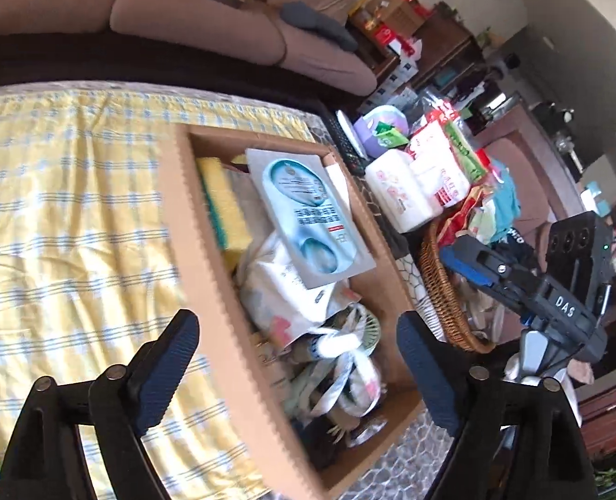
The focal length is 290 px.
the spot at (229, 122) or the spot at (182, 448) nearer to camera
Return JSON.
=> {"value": "spot at (182, 448)"}
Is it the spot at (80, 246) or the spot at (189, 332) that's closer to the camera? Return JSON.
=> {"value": "spot at (189, 332)"}
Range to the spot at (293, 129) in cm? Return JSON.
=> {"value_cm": 51.7}
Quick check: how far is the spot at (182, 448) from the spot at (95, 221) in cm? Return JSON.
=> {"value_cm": 23.3}
